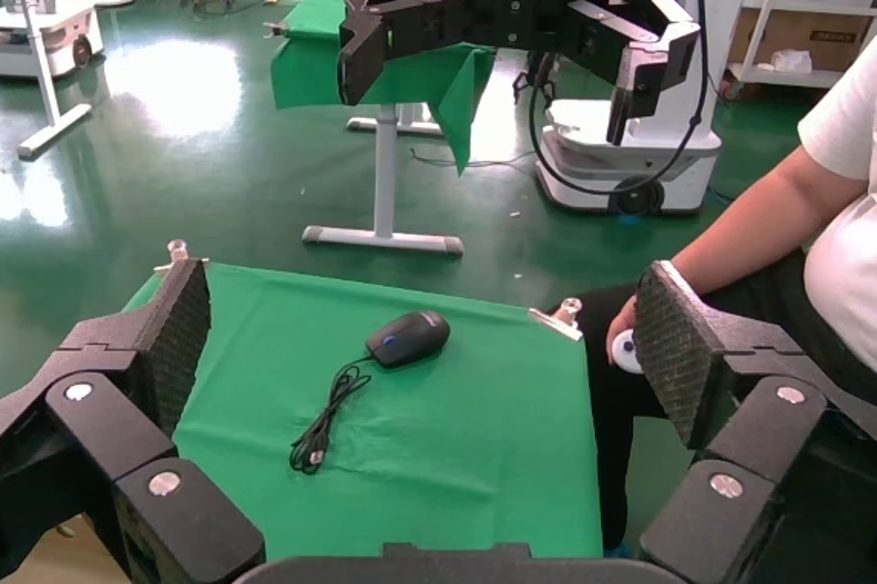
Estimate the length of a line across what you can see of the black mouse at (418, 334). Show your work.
Physical size ≈ 10.6 cm
Edge pixels: (369, 353), (448, 323)
Size in pixels = √((448 − 369)² + (353 − 323)²) = 85 px
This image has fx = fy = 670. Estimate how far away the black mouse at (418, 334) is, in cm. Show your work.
Distance = focal length × physical size / size in pixels = 670 × 10.6 / 85 = 83.6 cm
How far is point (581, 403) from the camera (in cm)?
75.9
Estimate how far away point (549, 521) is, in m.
0.637
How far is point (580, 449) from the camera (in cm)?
70.8
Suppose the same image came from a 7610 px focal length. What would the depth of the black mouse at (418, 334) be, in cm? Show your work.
Distance = focal length × physical size / size in pixels = 7610 × 10.6 / 85 = 949.0 cm
